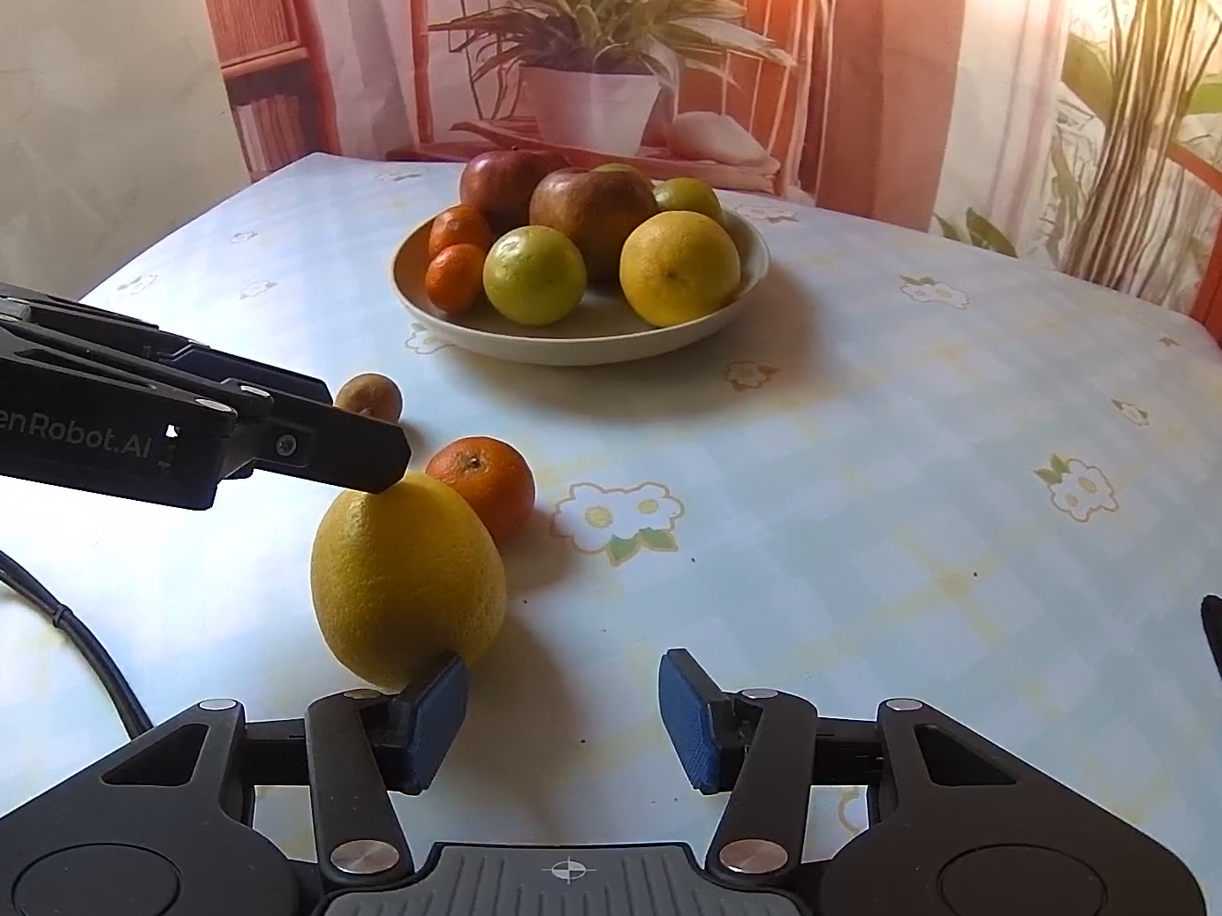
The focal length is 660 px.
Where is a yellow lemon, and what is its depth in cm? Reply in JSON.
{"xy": [406, 567], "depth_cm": 13.4}
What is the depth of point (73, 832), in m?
0.050
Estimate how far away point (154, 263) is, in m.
0.440
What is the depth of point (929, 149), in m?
0.447
